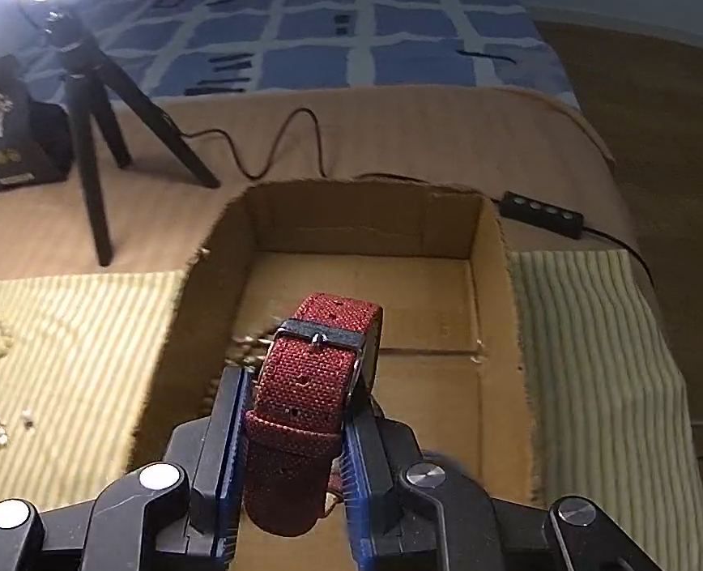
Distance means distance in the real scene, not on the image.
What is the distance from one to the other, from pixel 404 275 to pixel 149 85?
458mm

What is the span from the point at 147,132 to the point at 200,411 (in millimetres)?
347

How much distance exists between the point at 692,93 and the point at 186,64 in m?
1.33

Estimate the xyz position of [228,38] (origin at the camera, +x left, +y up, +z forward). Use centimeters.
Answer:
(17.3, 36.2, 65.0)

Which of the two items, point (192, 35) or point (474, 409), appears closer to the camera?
point (474, 409)

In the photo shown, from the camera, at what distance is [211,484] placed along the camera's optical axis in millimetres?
77

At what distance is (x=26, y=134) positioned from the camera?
0.38 metres

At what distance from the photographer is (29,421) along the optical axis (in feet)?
0.90

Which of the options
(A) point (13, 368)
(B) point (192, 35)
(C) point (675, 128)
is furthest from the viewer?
(C) point (675, 128)

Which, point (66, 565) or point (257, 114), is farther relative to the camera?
point (257, 114)

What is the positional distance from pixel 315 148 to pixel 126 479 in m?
0.39

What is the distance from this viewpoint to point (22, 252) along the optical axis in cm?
37.7

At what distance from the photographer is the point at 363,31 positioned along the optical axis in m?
0.63

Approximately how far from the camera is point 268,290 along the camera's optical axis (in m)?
0.33

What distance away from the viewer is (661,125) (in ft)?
3.32

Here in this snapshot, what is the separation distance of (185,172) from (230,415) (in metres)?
0.38

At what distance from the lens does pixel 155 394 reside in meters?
0.23

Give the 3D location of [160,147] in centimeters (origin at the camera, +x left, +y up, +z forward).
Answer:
(19.0, 13.8, 46.0)

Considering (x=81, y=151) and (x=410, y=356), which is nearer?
(x=410, y=356)

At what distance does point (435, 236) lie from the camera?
0.33 m

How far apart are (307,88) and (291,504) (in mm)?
500

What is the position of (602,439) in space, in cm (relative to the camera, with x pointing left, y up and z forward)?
(-14.7, -9.0, 25.4)

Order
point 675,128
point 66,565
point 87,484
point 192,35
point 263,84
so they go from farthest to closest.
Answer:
point 675,128, point 192,35, point 263,84, point 87,484, point 66,565
